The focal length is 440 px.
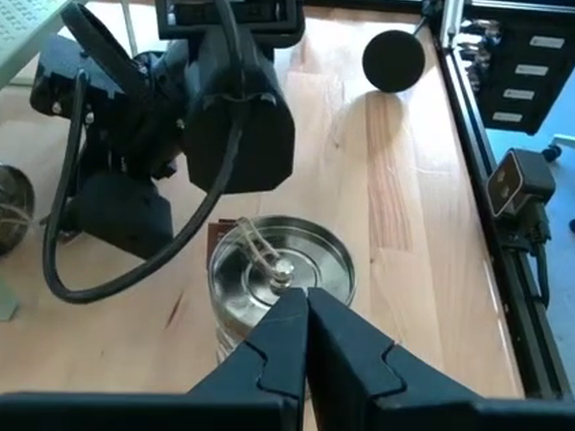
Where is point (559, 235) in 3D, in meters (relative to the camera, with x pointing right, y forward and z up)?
(0.925, 1.546, -0.071)

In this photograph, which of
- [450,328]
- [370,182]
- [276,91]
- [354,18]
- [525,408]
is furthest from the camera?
[354,18]

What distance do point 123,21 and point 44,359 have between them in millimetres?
526

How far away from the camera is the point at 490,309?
326mm

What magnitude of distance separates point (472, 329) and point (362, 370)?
0.921ft

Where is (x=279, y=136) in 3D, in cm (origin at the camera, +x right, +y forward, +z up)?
(-0.5, 23.1, 4.1)

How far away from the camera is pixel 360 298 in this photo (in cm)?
32.4

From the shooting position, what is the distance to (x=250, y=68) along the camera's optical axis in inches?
8.27

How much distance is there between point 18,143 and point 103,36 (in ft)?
0.81

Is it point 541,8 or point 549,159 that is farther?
point 549,159

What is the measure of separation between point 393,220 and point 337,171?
75 millimetres

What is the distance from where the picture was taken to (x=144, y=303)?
0.31 meters

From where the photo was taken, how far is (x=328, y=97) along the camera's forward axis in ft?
1.69

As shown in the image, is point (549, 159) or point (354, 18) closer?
point (354, 18)

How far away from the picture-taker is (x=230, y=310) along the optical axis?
0.693 ft

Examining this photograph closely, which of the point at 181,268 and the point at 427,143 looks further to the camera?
the point at 427,143

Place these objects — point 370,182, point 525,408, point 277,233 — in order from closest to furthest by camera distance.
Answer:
point 525,408, point 277,233, point 370,182

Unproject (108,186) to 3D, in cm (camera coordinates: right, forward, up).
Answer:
(-11.0, 26.3, 1.7)

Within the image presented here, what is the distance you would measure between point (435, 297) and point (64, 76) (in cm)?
29.0

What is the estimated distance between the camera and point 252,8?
24.6cm

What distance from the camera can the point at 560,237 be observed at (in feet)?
5.06

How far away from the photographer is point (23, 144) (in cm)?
42.2

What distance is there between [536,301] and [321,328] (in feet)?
1.00
